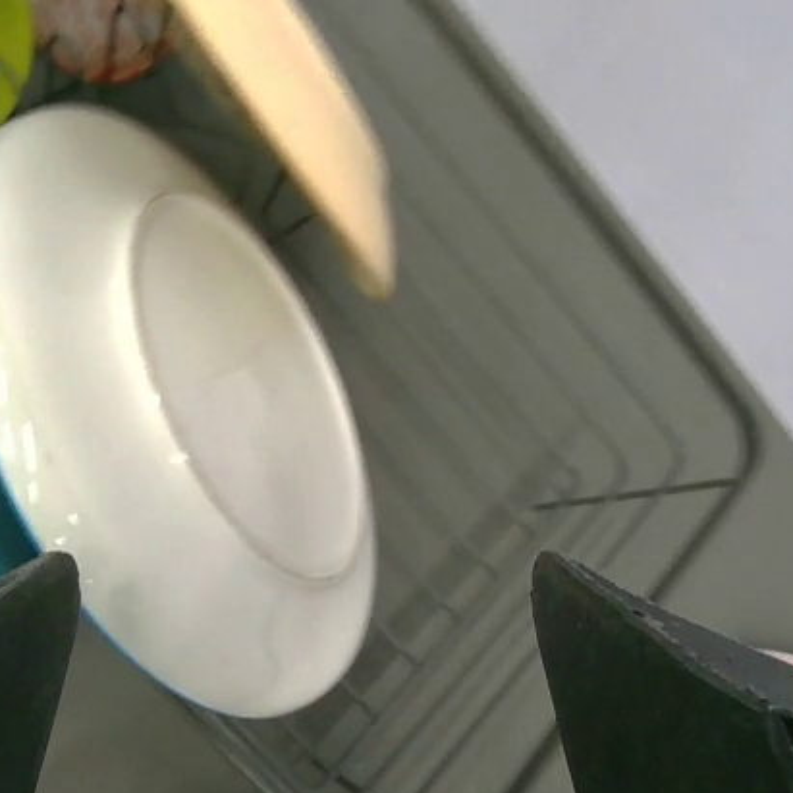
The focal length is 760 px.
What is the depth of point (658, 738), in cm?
9.6
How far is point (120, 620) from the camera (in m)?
0.179
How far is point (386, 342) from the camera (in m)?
0.392
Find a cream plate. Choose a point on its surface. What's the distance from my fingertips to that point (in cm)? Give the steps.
Where the fingertips would meet: pixel (305, 572), depth ≈ 14.9 cm
Cream plate: pixel (89, 298), depth ≈ 18.4 cm
Forward = object depth − fingertip depth = 18.4 − 14.9 = 3.5 cm
Right of the fingertips ≈ -5.3 cm
Down from the fingertips ≈ -6.2 cm
Distance = √(forward² + right² + down²) = √(3.5² + (-5.3)² + (-6.2)²) = 8.9 cm
